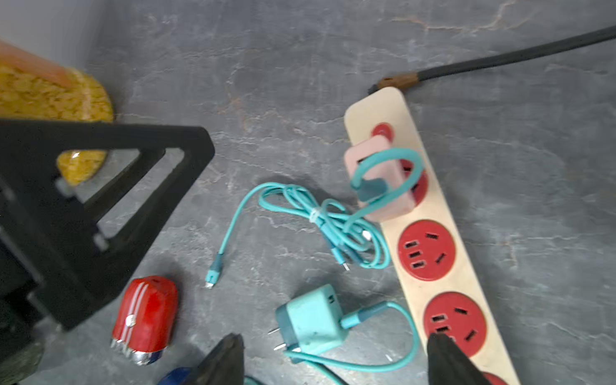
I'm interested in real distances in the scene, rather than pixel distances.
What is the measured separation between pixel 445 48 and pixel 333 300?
0.206 meters

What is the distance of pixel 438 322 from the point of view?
17.0cm

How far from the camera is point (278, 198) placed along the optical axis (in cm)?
26.3

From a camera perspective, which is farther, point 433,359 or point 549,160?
point 549,160

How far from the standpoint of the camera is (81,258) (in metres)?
0.106

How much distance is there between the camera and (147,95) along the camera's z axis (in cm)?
35.2

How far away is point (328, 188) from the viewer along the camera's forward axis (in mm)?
243

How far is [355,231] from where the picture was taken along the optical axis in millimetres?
212

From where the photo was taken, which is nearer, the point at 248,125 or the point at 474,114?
the point at 474,114

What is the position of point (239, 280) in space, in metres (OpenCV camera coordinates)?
(-0.063, 0.077, 0.272)

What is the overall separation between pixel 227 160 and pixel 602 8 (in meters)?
0.318

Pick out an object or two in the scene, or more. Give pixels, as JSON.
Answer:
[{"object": "teal cable", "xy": [330, 220]}]

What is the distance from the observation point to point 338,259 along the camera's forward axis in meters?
0.224

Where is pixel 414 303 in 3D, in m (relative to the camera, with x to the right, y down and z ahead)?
(0.071, 0.068, 0.178)

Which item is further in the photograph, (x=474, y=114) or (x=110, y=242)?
(x=474, y=114)

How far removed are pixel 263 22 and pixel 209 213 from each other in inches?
7.50

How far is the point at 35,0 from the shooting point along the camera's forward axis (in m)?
0.402

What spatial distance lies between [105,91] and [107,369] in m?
0.303
